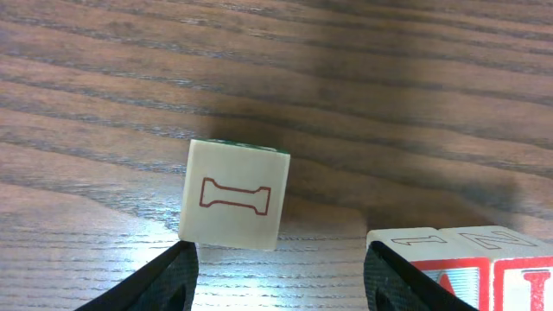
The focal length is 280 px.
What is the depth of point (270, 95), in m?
0.110
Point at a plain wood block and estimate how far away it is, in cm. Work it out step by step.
Position in the image: (237, 172)
Opposite edges: (226, 245), (241, 144)
Apparent size = sqrt((241 - 226)^2 + (245 - 144)^2) = 102 px
Physical size: about 3.0 cm
Distance from the camera = focal length * physical size / apparent size = 280 * 3.0 / 102 = 8.2 cm
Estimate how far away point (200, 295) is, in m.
0.114
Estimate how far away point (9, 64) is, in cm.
10.3
